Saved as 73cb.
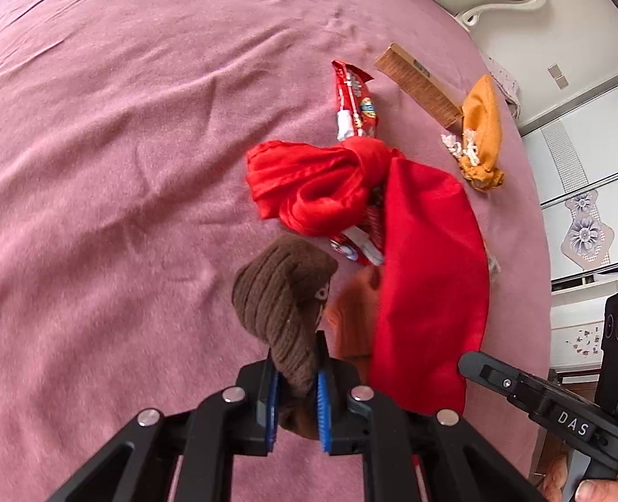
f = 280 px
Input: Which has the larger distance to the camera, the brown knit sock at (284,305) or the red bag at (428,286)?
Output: red bag
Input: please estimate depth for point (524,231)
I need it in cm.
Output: 36.9
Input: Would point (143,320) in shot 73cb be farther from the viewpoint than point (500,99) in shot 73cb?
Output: no
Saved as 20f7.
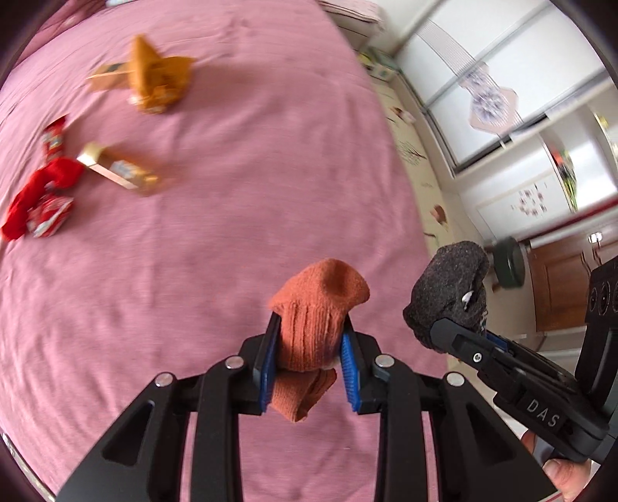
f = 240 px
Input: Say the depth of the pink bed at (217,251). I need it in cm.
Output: 22.4
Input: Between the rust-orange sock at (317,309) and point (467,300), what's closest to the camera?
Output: rust-orange sock at (317,309)
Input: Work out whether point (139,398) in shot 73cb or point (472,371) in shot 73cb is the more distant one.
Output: point (472,371) in shot 73cb
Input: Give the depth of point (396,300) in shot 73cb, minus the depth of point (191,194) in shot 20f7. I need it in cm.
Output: -8.7
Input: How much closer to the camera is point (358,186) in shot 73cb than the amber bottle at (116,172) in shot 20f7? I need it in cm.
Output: 2.9
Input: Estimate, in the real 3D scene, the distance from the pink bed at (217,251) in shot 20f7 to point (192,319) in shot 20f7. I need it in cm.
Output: 7.1
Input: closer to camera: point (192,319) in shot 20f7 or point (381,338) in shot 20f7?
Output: point (192,319) in shot 20f7
